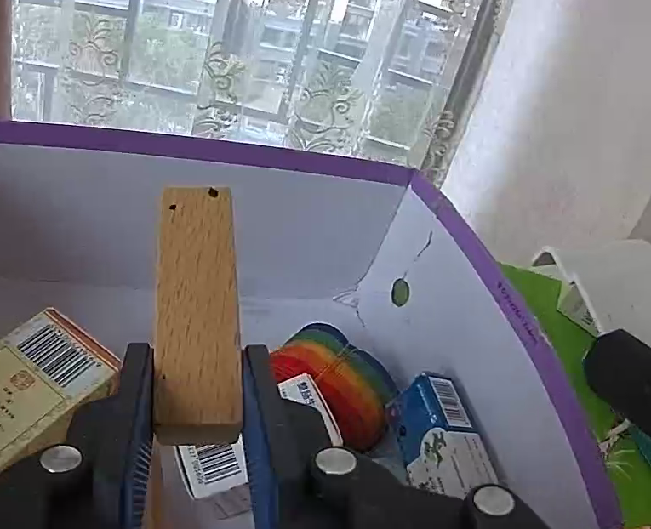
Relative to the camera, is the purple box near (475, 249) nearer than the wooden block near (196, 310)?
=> no
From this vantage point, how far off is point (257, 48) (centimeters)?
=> 71 cm
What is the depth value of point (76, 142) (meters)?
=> 0.24 m
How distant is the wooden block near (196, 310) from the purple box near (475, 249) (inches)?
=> 8 in
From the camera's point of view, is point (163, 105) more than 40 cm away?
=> yes
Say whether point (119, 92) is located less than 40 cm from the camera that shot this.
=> no
